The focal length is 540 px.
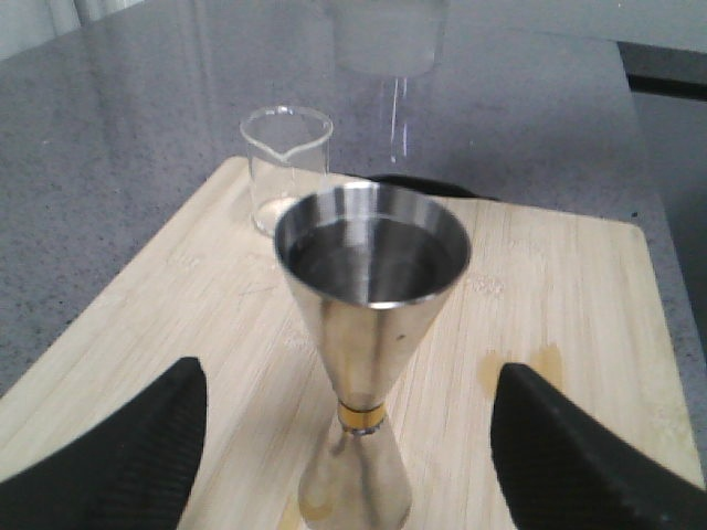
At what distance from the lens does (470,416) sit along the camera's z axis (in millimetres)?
226

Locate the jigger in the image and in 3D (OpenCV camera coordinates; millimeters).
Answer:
[369,320], at (3, 17, 119)

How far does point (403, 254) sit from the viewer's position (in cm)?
15.0

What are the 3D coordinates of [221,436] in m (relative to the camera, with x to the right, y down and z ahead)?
(-0.052, 0.076, 0.213)

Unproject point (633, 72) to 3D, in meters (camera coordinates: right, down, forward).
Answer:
(0.366, -0.223, 0.719)

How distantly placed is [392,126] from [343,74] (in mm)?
131

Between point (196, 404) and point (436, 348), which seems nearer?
point (196, 404)

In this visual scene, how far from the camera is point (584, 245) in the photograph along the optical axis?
12.64 inches

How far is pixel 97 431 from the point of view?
8.1cm

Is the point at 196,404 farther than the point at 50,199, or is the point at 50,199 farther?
the point at 50,199

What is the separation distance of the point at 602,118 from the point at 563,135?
6.2cm

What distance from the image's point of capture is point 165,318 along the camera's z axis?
262 millimetres

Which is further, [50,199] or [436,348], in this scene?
[50,199]

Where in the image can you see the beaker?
[287, 167]

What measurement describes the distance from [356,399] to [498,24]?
0.718m

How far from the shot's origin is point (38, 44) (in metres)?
0.621

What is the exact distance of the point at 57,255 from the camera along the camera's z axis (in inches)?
12.82

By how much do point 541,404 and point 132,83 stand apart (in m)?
0.541

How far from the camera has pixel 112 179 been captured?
397 millimetres
